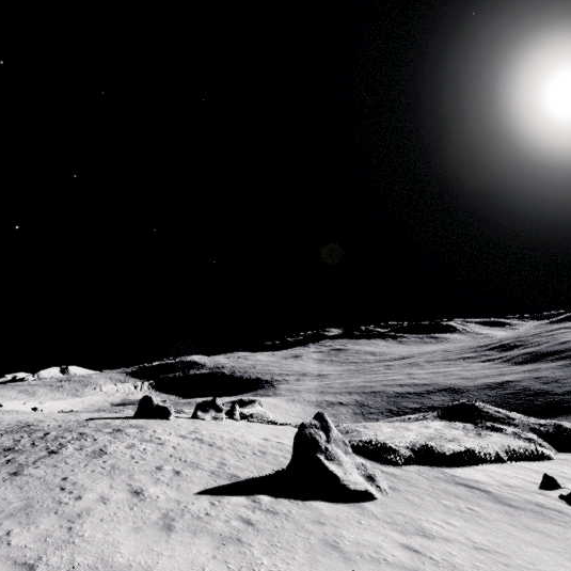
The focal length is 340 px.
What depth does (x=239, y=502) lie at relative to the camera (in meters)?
10.1

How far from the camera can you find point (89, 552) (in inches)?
264

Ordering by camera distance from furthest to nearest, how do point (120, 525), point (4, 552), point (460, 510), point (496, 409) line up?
point (496, 409) → point (460, 510) → point (120, 525) → point (4, 552)

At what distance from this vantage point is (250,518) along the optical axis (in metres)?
9.07

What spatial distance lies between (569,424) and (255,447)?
28953 mm

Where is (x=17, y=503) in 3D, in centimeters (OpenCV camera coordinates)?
(-766, 630, 906)

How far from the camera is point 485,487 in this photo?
49.2 feet

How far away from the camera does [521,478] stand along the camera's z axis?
675 inches

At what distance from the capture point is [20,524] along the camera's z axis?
773 cm

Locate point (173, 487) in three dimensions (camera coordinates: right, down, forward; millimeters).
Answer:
(-3757, 6814, 10864)

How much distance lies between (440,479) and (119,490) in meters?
13.5

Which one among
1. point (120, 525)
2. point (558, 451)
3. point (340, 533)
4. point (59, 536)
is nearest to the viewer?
point (59, 536)

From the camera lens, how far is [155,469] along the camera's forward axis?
1264cm

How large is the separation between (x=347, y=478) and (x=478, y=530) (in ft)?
13.2

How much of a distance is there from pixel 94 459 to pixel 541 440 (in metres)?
30.6

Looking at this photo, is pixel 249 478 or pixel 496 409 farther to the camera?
pixel 496 409

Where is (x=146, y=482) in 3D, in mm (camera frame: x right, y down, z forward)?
(-4738, 6809, 11044)

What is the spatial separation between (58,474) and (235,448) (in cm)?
820

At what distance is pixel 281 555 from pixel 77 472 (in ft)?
28.6

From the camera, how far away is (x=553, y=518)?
12.0 m

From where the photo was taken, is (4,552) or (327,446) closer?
(4,552)

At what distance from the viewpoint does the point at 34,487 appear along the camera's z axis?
407 inches

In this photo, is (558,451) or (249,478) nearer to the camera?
(249,478)
